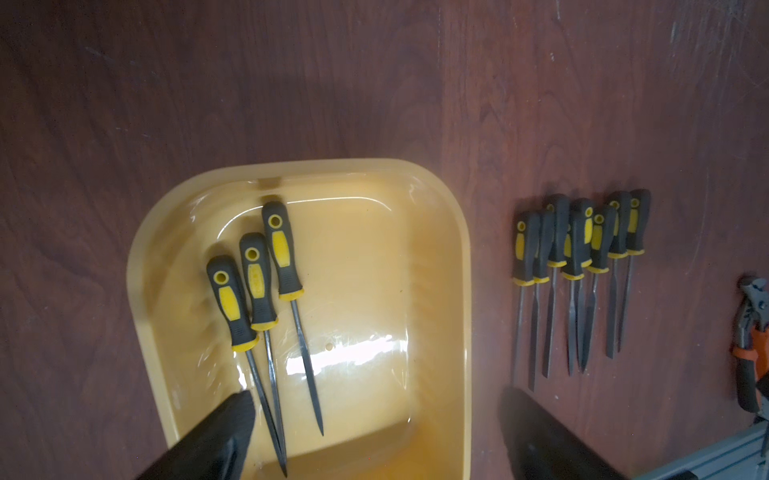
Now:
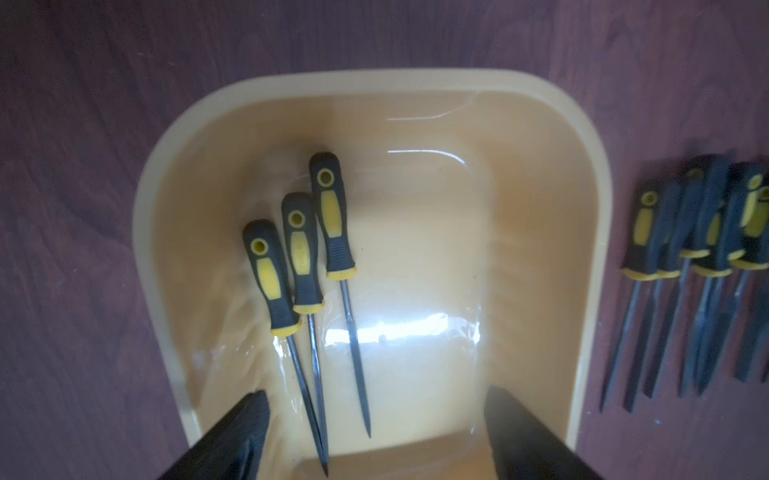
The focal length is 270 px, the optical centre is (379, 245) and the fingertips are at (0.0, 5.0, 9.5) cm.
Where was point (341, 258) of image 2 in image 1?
[290, 282]
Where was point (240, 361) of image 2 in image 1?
[205, 377]
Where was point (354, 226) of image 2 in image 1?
[300, 257]
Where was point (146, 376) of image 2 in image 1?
[112, 401]
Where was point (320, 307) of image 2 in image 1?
[274, 324]
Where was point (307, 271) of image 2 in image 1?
[262, 295]
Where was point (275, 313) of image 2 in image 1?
[235, 332]
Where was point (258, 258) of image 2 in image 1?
[220, 287]
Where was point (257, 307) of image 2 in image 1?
[219, 328]
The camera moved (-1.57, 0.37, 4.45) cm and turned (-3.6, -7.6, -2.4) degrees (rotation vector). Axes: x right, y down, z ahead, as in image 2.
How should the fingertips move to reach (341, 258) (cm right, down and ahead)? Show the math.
In image 1: (290, 282)
Lens distortion: small
Without the rotation = (290, 282) rotated by (3.6, 7.6, 2.4) degrees = (328, 261)
Parallax in x = 328 - 341 = -13 px
Pixels from centre = 328 - 379 = -51 px
Depth = (focal length * move right - pixels from centre * move ahead) / parallax = (270 * (-1.57) - (-51) * 4.45) / (-13) = (-423.9 - (-226.95)) / (-13) = -196.95 / (-13) = 15.1 cm
Right of the camera = (x - centre x) * depth / focal length = (341 - 379) * 15.1 / 270 = -2.1 cm
Down from the camera = (y - centre y) * depth / focal length = (258 - 245) * 15.1 / 270 = 0.7 cm
Offset = (right, down, depth) - fingertips = (-2.1, 0.7, 15.1) - (0.0, 5.0, 9.5) = (-2.1, -4.3, 5.6) cm
Is that point where the fingertips would close? no
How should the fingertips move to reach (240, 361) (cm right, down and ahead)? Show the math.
In image 1: (205, 377)
Lens distortion: small, but non-square pixels can throw off triangulation
Depth ≈ 14.1 cm
Right of the camera ≈ -7.3 cm
Down from the camera ≈ 5.7 cm
Offset = (right, down, depth) - fingertips = (-7.3, 5.7, 14.1) - (0.0, 5.0, 9.5) = (-7.3, 0.7, 4.6) cm
Is that point where the fingertips would close? no
